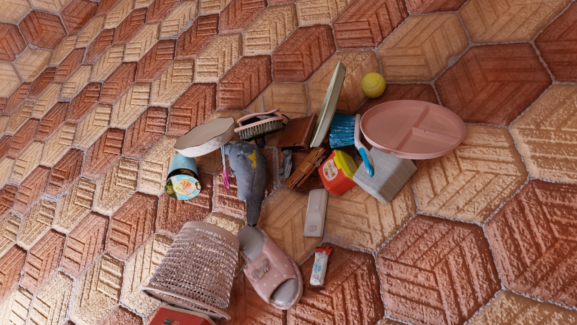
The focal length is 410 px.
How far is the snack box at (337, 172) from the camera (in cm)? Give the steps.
Opposite edges: (337, 149), (337, 195)
Real size across the view ≈ 11.1 cm
Size in the image = 195 - 149 = 46 px
Distance from the camera = focal length * real size / size in the image = 410 * 11.1 / 46 = 98.9 cm
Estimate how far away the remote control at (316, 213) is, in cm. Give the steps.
Opposite edges: (319, 188), (312, 236)
Real size across the view ≈ 12.0 cm
Size in the image = sqrt((319 - 312)^2 + (236 - 188)^2) = 49 px
Distance from the camera = focal length * real size / size in the image = 410 * 12.0 / 49 = 100.4 cm
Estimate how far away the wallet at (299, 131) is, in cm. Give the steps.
Opposite edges: (276, 147), (317, 114)
Real size across the view ≈ 14.5 cm
Size in the image = sqrt((317 - 276)^2 + (147 - 114)^2) = 53 px
Distance from the camera = focal length * real size / size in the image = 410 * 14.5 / 53 = 112.2 cm
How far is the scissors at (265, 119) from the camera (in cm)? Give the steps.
Opposite edges: (276, 108), (247, 141)
Real size across the view ≈ 13.2 cm
Size in the image = sqrt((276 - 247)^2 + (141 - 108)^2) = 44 px
Distance from the camera = focal length * real size / size in the image = 410 * 13.2 / 44 = 123.0 cm
